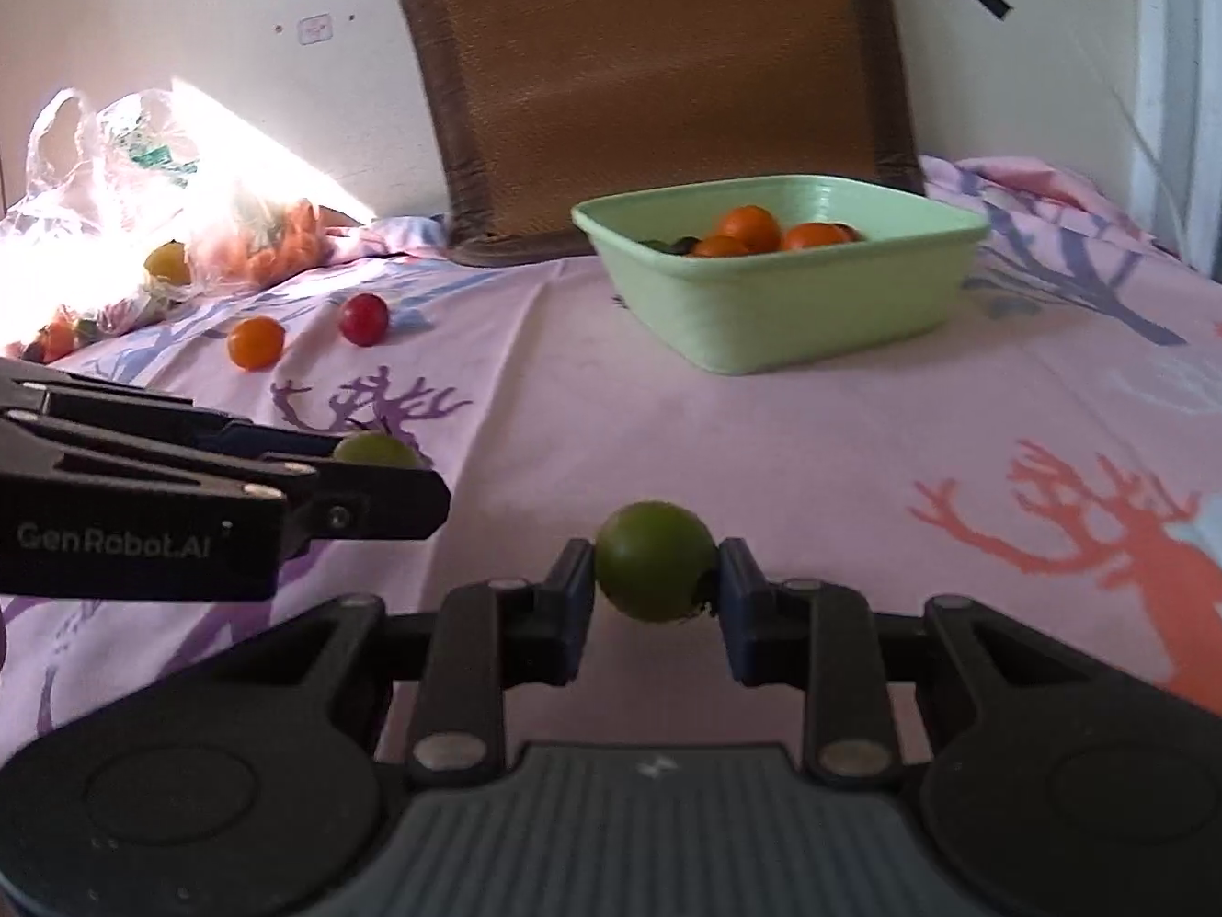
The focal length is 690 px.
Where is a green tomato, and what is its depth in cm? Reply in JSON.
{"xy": [655, 552], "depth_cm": 13.3}
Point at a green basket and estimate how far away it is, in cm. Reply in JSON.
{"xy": [736, 315], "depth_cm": 25.9}
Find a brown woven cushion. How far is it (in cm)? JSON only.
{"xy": [675, 12], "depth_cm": 47.1}
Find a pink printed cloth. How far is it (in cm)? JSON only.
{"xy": [1119, 456], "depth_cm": 20.5}
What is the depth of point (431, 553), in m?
0.19
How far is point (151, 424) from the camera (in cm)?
14.1
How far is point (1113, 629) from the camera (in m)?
0.14
